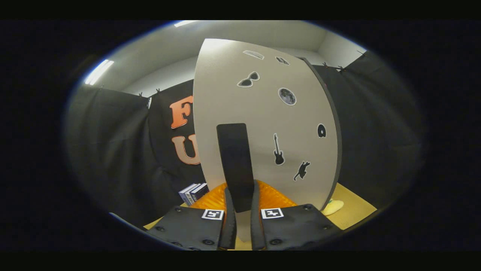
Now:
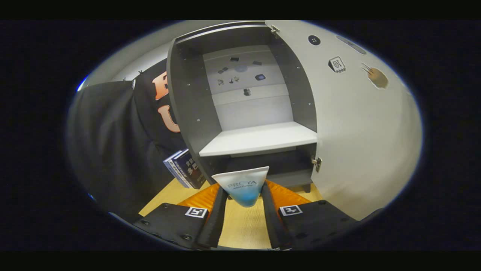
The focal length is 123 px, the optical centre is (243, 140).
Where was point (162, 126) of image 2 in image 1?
[174, 155]
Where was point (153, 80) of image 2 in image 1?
[171, 105]
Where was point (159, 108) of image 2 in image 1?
[173, 138]
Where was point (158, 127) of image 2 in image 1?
[170, 156]
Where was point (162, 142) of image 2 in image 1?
[171, 170]
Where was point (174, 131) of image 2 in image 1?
[186, 162]
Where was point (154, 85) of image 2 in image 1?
[171, 111]
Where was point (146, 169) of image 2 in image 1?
[150, 191]
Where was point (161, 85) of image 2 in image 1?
[178, 113]
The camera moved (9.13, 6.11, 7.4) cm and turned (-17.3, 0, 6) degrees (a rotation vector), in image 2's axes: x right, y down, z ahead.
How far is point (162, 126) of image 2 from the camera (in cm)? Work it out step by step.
Match in image 1: (174, 155)
Lens distortion: too large to triangulate
Depth by eye ≈ 87.4 cm
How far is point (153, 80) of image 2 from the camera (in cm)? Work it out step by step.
Match in image 1: (171, 105)
Lens distortion: too large to triangulate
Depth by eye ≈ 76.6 cm
